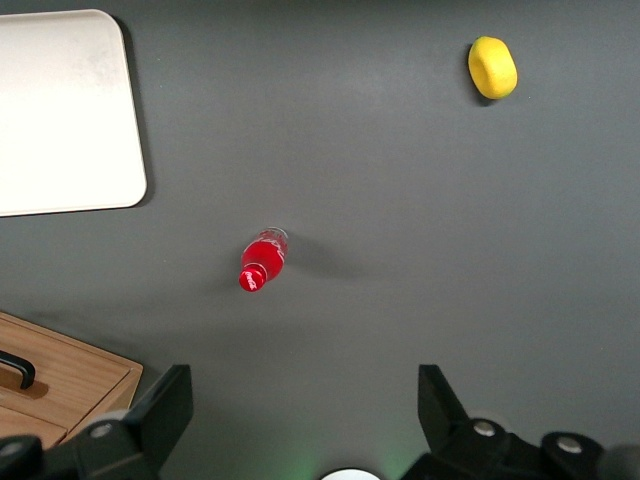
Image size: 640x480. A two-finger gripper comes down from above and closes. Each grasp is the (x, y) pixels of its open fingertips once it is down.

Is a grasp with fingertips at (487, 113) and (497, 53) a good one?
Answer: No

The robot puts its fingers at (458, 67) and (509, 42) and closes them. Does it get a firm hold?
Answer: Yes

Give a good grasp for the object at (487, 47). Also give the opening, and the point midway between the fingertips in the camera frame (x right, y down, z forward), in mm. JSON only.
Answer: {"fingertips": [[468, 93], [512, 53]], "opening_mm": 79, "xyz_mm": [232, -233, 534]}

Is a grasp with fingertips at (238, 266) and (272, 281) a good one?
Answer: Yes

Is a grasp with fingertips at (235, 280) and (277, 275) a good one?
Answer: Yes

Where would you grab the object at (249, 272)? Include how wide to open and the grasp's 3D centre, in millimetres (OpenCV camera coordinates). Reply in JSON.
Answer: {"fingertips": [[235, 262], [275, 282]], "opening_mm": 51, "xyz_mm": [-78, 36, 441]}

